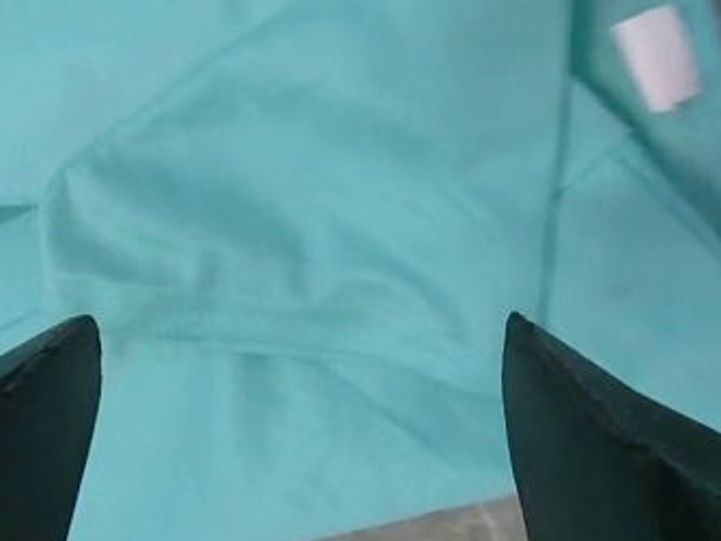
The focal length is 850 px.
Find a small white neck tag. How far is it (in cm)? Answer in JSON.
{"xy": [657, 44], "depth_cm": 22.5}
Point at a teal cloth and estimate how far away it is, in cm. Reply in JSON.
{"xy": [278, 102], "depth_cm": 27.0}
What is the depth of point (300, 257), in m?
0.276
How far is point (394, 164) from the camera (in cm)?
26.1
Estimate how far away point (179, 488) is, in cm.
31.1
